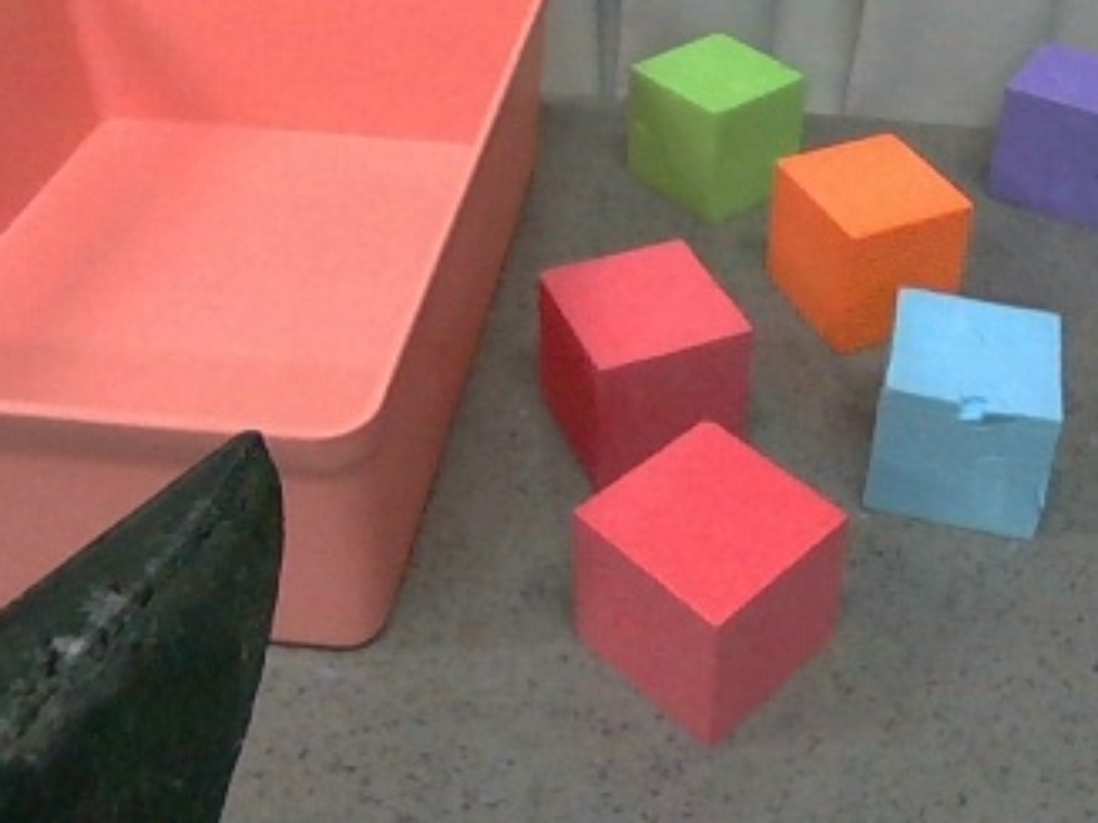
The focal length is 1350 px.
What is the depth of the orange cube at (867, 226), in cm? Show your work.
Real span ≈ 8.3 cm
Opposite edges: (785, 294), (935, 170)
Apparent span = √((935 - 785)² + (294 - 170)²) = 195 px
Distance = focal length × real span / apparent span = 1350 × 8.3 / 195 = 57.5 cm
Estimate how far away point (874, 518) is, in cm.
48.3
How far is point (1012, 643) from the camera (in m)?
0.439
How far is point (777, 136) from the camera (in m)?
0.640
